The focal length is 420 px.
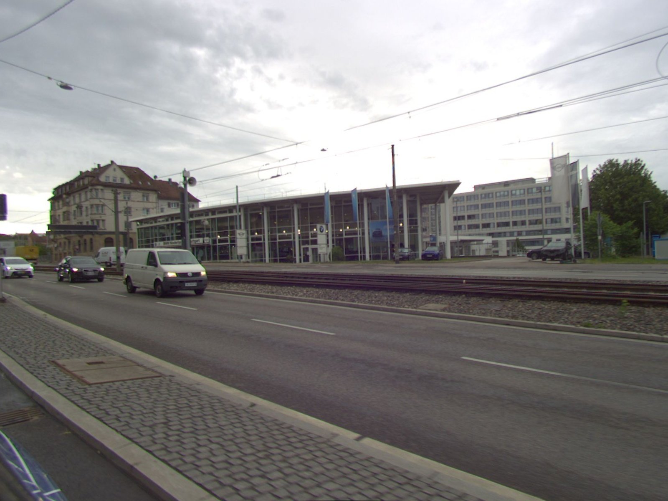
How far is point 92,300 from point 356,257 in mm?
41528

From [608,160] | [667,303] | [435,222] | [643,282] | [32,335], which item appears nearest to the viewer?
[32,335]

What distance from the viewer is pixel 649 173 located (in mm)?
48816

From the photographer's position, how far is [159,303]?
15.6 meters

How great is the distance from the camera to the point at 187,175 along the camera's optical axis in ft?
74.5

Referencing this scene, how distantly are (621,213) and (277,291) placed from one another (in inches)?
1777

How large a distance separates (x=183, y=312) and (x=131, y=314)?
1.47 meters

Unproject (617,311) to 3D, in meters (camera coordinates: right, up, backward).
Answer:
(6.87, -1.44, -9.87)

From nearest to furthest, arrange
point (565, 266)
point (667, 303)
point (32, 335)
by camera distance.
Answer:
1. point (32, 335)
2. point (667, 303)
3. point (565, 266)

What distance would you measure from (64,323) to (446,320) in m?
10.0

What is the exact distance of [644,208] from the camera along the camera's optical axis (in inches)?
1805

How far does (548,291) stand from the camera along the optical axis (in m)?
12.9

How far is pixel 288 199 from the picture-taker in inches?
2259

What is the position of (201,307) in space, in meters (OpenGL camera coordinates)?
(-4.41, -1.86, -14.09)

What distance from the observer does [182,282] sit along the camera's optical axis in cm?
1812

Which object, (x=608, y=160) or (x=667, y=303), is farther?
(x=608, y=160)

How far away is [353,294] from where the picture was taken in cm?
1516

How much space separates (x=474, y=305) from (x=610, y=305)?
3377mm

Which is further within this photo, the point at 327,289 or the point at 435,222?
the point at 435,222

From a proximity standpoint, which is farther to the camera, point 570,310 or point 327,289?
point 327,289

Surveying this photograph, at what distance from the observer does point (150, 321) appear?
11281 mm

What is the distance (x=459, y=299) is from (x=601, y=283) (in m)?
6.42

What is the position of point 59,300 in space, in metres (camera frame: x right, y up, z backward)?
(-11.16, -1.99, -17.36)
